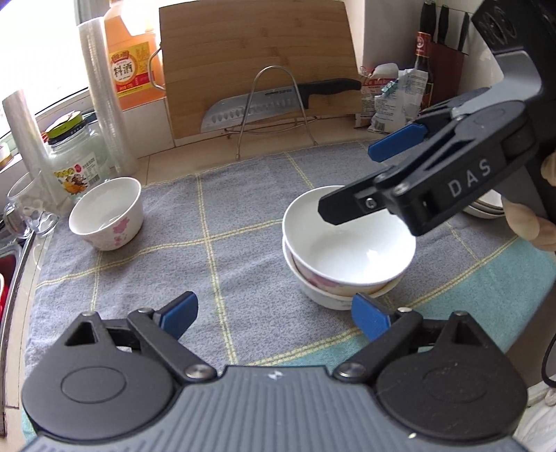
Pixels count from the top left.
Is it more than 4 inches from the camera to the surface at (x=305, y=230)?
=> yes
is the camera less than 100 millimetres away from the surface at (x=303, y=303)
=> no
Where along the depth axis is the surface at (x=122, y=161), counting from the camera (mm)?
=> 392 millimetres
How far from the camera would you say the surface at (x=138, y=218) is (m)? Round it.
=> 0.29 metres
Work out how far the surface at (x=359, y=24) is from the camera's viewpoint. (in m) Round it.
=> 0.42 metres
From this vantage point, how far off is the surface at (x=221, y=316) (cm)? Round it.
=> 22 centimetres
